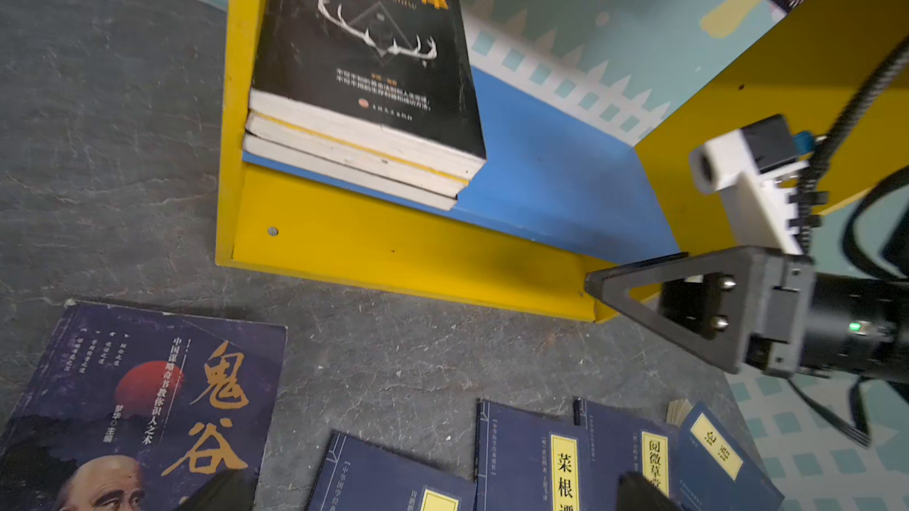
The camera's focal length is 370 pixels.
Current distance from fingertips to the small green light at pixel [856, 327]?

From the end effector fingertips to the small green light at pixel [856, 327] it is 27.4 centimeters.

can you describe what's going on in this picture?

a dark, pointed robot gripper reaches in from the right over a grey, marbled-looking surface. there's a yellow shelf with a blue base holding a stack of books, and more dark blue books with chinese writing lie along the bottom. patterned pale green and white material shows in the corners on the right.

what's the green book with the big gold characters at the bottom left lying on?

that book is actually dark blue, and it's lying on the grey, marbled-looking surface.

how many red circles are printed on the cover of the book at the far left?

just one

